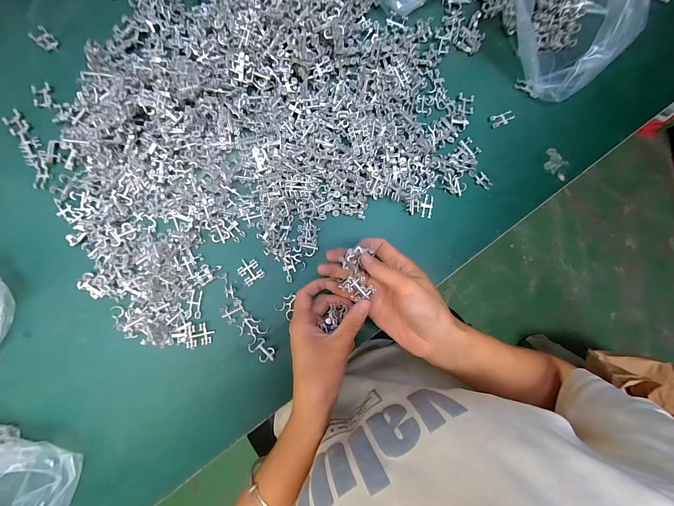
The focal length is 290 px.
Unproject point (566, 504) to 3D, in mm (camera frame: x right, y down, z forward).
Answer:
(124, 136, 155)

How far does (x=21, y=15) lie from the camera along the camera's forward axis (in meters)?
0.346

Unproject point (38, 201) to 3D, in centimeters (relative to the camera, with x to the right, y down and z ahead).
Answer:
(-34.4, -5.9, 33.0)

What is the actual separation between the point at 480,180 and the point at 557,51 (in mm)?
206

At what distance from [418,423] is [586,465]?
0.096 meters

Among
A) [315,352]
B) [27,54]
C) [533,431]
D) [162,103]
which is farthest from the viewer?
[27,54]

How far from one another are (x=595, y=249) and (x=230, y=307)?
4.948ft

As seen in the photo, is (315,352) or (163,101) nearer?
(315,352)

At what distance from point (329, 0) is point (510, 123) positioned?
0.275 m

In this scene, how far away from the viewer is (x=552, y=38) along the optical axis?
37.7 centimetres

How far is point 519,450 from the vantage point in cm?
17.9

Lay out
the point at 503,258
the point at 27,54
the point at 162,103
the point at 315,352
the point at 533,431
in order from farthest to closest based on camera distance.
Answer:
the point at 503,258, the point at 27,54, the point at 162,103, the point at 315,352, the point at 533,431

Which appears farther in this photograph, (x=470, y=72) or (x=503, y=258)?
(x=503, y=258)

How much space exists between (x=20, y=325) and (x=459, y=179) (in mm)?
547

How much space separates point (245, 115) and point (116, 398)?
1.203ft

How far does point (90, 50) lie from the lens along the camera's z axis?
33.6cm

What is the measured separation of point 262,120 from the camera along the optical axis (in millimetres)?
348

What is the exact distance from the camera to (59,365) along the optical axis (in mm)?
325

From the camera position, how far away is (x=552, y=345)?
1.022 metres

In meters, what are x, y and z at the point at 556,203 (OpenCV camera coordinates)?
(0.884, -0.200, 1.153)

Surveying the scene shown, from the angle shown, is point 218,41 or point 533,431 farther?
point 218,41

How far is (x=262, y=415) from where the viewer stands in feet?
1.106

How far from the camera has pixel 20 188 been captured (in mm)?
328
